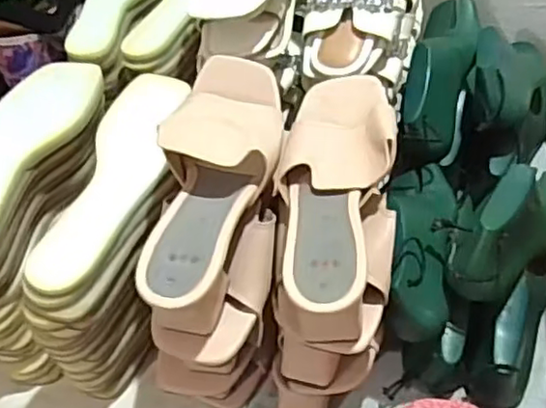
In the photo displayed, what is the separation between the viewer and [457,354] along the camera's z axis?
0.570 metres

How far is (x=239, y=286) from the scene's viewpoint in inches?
19.45

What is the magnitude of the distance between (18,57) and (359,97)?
1.415 ft

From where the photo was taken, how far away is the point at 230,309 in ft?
1.620

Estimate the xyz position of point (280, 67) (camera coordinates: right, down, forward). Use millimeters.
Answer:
(9, -151, 707)

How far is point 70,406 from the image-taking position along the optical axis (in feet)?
2.066

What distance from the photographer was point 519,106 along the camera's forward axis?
2.185 feet

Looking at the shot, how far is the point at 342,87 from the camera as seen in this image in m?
0.557

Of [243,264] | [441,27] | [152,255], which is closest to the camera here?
[152,255]

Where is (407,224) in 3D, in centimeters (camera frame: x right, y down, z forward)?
(12.2, 1.8, 58.4)

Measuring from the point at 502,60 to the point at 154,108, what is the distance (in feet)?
1.247

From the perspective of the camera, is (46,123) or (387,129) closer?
(387,129)

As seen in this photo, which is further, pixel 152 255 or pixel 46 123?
pixel 46 123

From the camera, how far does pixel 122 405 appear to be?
63.2 centimetres

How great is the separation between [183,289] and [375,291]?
0.481 ft

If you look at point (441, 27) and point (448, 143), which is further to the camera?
point (441, 27)

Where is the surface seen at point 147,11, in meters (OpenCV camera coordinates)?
(-0.145, -0.224, 0.749)

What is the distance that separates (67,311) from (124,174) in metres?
0.124

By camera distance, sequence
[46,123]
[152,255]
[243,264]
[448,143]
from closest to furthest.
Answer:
[152,255] < [243,264] < [46,123] < [448,143]

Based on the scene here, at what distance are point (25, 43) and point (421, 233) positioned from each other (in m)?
0.499

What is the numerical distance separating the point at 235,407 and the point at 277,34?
375 millimetres

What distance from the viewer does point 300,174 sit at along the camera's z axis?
1.673 feet

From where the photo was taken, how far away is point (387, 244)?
0.489m
